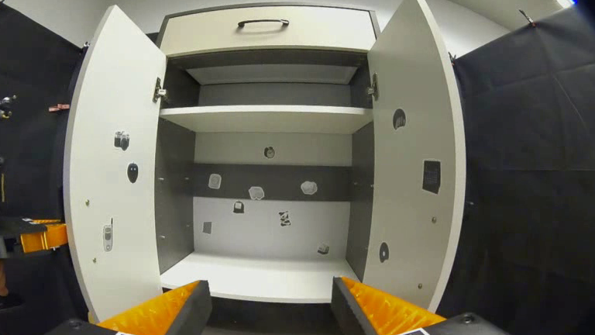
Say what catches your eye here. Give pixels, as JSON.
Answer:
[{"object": "cabinet", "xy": [268, 30]}]

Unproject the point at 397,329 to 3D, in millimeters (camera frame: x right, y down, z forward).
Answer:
(49, 79, 70)

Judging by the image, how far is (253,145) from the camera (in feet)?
2.13

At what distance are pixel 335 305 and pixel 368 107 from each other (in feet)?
1.50

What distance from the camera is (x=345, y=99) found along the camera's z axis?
0.65 meters

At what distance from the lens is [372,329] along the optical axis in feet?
0.25

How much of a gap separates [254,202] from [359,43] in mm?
541

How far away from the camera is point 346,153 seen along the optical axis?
0.65 meters

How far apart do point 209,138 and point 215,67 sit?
24.2cm

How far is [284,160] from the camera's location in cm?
65.2

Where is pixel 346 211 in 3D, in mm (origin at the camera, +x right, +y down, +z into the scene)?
(144, 140, 655)

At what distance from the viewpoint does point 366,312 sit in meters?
0.09

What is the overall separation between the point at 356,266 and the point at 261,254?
293 mm

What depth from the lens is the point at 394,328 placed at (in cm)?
7.1

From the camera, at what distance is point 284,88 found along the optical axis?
25.43 inches
